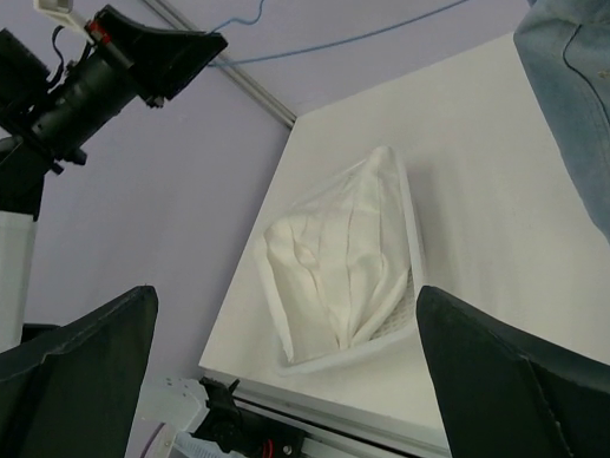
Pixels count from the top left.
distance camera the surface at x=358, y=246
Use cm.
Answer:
66.9 cm
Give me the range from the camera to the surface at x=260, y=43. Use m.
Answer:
1.071 m
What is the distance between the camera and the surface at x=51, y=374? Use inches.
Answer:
3.2 in
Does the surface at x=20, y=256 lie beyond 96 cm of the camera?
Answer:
no
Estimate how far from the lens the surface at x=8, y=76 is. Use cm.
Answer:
41.7 cm
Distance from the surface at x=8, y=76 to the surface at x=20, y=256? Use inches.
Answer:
7.0 in
